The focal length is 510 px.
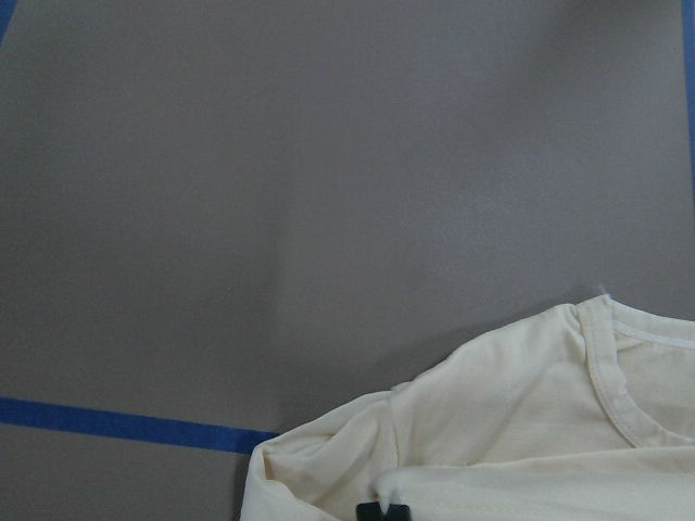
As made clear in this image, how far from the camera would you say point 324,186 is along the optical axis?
0.839ft

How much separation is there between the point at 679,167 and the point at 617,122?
0.047 m

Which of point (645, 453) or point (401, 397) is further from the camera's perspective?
point (645, 453)

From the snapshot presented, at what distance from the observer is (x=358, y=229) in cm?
25.4

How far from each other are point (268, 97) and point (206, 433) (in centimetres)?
16.6

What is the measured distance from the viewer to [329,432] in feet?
0.741

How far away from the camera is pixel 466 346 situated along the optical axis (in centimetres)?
24.6

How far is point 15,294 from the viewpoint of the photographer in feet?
0.704

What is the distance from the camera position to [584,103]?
0.302m

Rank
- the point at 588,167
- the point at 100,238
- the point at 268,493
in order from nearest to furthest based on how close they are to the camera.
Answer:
the point at 268,493 < the point at 100,238 < the point at 588,167

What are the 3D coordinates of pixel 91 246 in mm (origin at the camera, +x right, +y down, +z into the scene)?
(-115, -7, 226)

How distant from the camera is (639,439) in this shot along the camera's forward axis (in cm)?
25.7

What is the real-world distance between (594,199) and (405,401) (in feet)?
0.527

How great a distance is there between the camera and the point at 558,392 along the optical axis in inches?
9.98

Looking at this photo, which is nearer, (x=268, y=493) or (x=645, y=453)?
(x=268, y=493)

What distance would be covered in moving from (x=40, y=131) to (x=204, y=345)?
12.6 centimetres

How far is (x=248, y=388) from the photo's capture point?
0.225m

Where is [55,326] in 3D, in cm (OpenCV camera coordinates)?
(-12.5, 2.7, 21.5)

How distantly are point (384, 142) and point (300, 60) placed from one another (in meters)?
0.063

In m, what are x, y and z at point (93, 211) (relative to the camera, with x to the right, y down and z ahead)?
(-0.116, -0.024, 0.230)

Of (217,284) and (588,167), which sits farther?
(588,167)

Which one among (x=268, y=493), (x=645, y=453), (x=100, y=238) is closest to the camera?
(x=268, y=493)

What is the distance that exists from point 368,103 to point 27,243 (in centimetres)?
17.8
